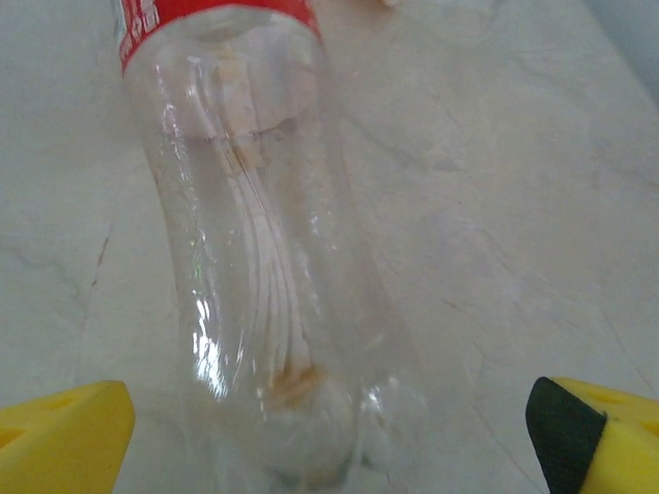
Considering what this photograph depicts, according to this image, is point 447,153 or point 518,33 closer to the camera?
point 447,153

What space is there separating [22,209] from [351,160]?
11.9 centimetres

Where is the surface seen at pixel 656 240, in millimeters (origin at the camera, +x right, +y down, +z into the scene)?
(143, -3, 178)

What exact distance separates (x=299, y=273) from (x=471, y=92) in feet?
0.376

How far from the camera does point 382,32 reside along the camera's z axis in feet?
0.598

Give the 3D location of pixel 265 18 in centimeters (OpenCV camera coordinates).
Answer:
(-1.6, -5.9, 10.4)

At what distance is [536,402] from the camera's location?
9.0cm

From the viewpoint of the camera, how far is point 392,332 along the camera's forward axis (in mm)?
148

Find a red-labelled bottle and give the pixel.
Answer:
[257, 258]

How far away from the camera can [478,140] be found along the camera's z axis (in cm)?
17.6

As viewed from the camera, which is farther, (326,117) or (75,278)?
(326,117)

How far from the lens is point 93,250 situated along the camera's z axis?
0.138 metres

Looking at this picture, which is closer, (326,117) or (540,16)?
(326,117)

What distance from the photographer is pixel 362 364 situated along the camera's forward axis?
143mm

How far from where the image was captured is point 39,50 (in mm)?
153

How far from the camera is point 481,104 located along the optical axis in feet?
0.595

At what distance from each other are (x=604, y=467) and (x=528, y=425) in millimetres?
25

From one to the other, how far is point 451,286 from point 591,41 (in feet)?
0.496
